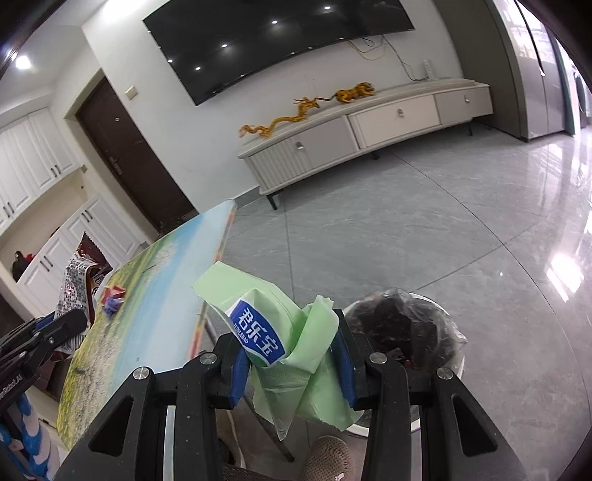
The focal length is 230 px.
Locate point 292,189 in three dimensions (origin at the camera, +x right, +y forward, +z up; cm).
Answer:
(-2.6, 151.3, 34.1)

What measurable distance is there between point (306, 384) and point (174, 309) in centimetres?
26.6

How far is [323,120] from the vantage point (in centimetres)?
110.4

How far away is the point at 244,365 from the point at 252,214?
1465mm

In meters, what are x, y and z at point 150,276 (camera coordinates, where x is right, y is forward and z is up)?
(-0.305, 0.407, -0.069)

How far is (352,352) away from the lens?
0.081 m

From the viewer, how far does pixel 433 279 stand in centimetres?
62.3

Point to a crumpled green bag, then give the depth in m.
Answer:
(292, 352), 0.080 m

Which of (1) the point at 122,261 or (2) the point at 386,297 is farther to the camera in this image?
(1) the point at 122,261

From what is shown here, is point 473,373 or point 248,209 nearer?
point 473,373

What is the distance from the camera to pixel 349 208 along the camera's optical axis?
108.8 cm

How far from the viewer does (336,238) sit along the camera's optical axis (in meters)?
0.969

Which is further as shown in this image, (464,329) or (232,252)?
(232,252)

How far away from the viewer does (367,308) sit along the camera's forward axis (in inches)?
14.30

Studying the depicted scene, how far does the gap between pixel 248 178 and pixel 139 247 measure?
5.536ft

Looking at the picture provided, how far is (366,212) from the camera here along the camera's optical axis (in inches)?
39.72

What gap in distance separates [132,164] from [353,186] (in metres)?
2.247

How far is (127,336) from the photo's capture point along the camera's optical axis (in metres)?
0.284

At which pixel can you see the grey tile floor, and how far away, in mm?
(426, 229), 779 mm
